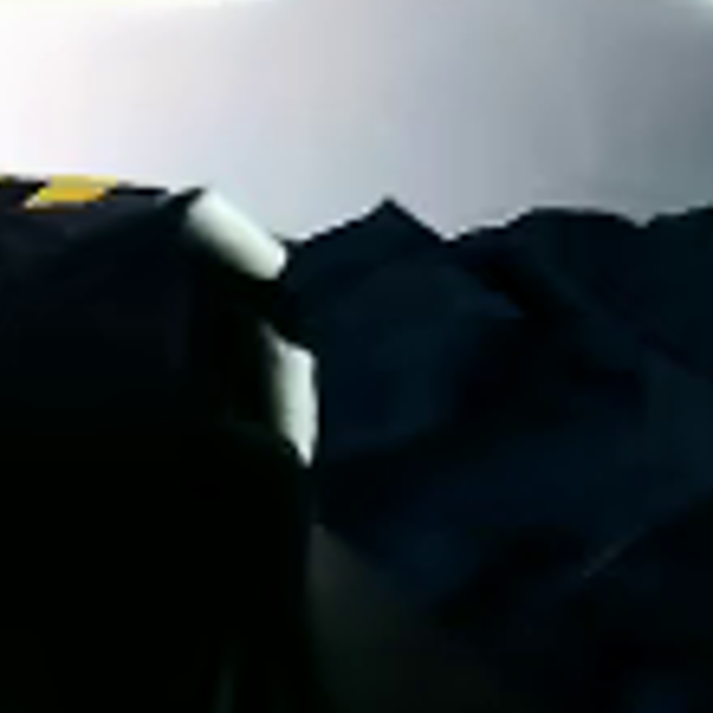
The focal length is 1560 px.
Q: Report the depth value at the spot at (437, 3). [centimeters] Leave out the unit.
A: 39.5
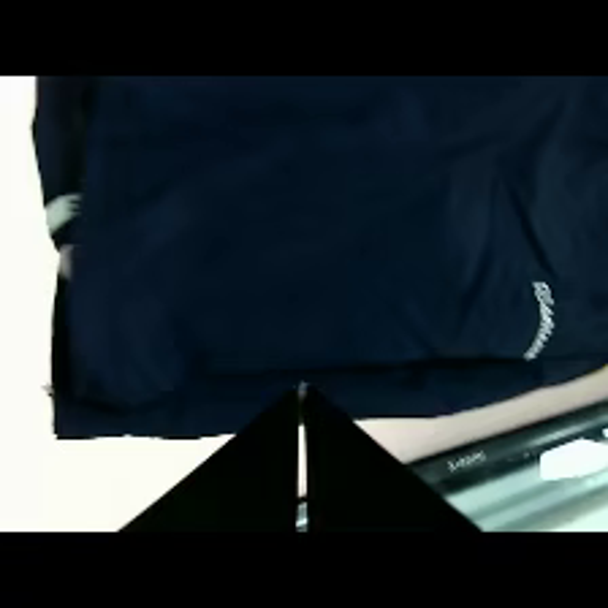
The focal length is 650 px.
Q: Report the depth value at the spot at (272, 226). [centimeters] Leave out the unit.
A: 31.6
